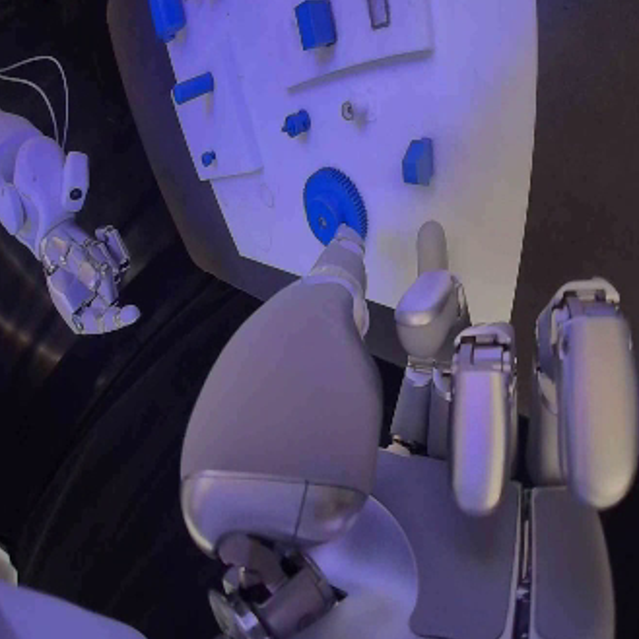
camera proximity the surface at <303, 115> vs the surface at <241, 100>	The surface at <303, 115>.
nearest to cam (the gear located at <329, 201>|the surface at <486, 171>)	The surface at <486, 171>.
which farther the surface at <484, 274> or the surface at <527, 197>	The surface at <484, 274>.
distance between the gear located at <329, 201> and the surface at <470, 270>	11 centimeters.
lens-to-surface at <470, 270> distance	15 centimeters.
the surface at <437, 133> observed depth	12 centimeters.
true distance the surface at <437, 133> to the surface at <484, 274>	8 centimeters.
